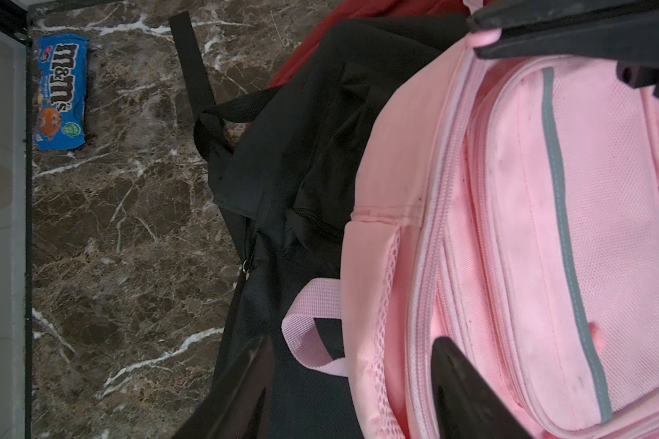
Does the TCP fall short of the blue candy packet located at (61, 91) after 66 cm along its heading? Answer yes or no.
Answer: No
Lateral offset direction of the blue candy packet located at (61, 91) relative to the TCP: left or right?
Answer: left
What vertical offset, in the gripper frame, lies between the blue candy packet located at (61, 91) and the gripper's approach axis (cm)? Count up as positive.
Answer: 3.6
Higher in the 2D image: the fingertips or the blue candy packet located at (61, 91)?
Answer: The blue candy packet located at (61, 91)
